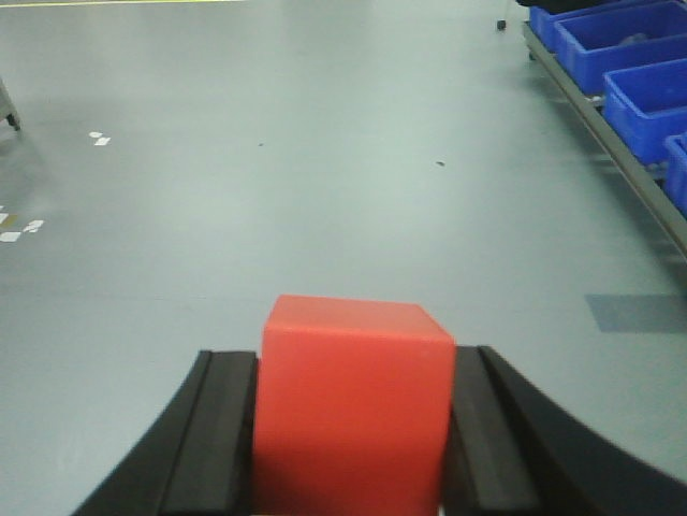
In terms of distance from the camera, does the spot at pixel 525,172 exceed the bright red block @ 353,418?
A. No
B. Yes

B

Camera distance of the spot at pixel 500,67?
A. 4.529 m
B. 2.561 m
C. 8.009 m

B

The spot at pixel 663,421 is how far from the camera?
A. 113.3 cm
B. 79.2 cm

A

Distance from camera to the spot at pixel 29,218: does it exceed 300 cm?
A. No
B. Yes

A

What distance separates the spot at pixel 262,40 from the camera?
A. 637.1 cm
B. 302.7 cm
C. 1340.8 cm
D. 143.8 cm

B

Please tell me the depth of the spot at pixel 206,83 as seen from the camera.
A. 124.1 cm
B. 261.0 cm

B

